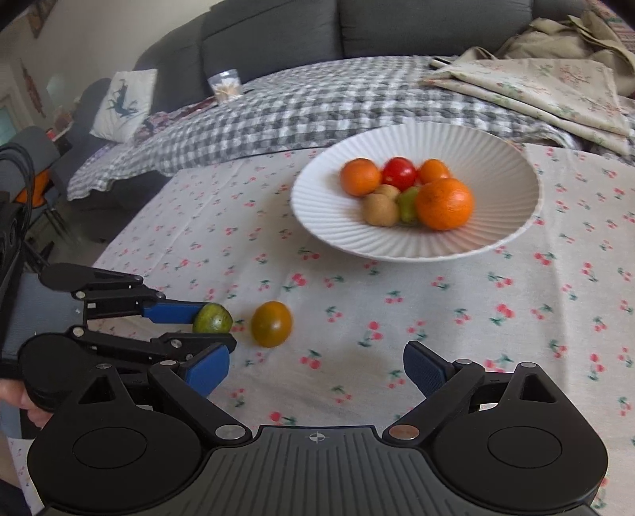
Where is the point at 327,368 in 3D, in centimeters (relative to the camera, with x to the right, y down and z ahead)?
(0.6, 5.8, 17.5)

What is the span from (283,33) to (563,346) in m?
1.034

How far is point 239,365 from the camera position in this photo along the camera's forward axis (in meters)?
0.194

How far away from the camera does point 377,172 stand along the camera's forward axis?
244 mm

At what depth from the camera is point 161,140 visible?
576mm

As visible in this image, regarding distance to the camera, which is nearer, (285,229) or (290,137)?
(285,229)

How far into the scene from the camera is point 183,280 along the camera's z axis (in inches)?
11.06

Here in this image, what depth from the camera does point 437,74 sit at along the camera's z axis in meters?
0.312

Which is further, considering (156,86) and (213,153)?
(156,86)

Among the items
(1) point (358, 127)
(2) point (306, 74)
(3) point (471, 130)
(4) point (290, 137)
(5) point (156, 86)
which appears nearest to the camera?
(3) point (471, 130)

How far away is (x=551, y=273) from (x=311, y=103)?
38.7 centimetres

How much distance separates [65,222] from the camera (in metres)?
1.841

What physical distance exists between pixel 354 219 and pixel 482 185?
120 millimetres

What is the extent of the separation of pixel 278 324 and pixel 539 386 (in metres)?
0.154

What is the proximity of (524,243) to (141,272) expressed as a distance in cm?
40.2

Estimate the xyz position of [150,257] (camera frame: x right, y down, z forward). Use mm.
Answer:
(-215, -22, 336)

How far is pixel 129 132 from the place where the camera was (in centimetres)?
101.6

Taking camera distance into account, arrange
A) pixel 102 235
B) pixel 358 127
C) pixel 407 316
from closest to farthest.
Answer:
1. pixel 407 316
2. pixel 358 127
3. pixel 102 235

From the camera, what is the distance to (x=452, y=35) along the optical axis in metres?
0.507

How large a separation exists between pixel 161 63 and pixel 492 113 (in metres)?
1.344

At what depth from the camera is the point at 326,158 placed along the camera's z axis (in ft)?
0.941

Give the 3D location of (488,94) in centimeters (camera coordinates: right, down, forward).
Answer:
(21.7, -23.1, 28.1)

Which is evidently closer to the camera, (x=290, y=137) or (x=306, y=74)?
(x=290, y=137)
